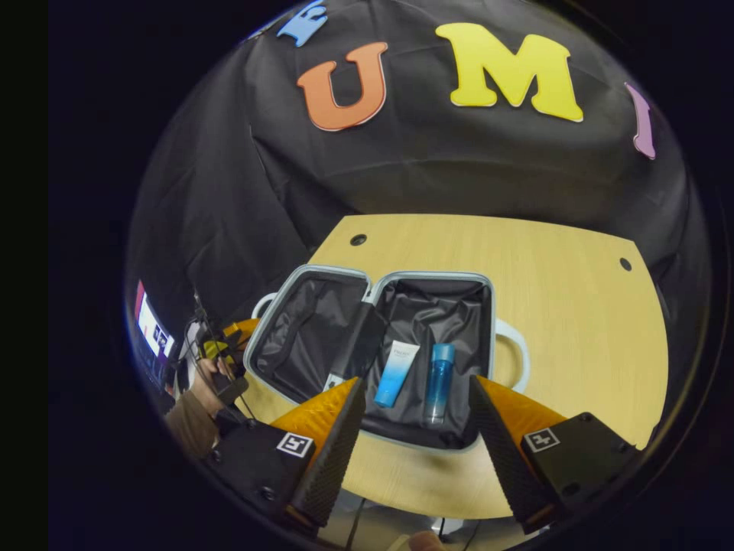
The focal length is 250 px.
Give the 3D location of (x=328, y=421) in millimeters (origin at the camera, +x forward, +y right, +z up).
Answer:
(96, -23, -78)

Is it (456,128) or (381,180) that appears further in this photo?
(381,180)

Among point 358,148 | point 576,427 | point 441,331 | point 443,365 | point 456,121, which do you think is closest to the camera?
point 576,427

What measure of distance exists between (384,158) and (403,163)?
0.07 metres

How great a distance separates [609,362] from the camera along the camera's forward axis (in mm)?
246

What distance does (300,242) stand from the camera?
3.921 feet

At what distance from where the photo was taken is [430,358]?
1.204 feet

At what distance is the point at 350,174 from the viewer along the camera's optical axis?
2.701ft

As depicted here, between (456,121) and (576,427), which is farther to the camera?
(456,121)

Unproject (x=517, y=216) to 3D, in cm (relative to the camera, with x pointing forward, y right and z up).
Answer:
(62.3, 45.6, 21.3)

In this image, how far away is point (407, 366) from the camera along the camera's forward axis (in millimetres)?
361

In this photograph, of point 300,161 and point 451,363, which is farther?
point 300,161

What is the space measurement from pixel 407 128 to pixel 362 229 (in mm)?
408

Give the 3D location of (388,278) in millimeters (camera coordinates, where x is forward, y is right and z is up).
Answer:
(474, 43, -6)

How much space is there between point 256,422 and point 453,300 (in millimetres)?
410

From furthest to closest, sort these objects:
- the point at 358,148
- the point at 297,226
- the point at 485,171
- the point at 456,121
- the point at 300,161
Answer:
the point at 297,226 > the point at 300,161 > the point at 358,148 > the point at 485,171 > the point at 456,121

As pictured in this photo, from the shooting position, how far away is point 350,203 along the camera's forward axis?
941 millimetres

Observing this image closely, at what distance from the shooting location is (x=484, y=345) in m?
0.32

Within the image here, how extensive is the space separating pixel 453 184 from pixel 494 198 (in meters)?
0.13

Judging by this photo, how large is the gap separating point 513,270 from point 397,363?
0.36 meters

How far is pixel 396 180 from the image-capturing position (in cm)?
74.8

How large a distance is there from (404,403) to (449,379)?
0.08 meters

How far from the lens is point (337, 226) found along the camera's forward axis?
2.932ft
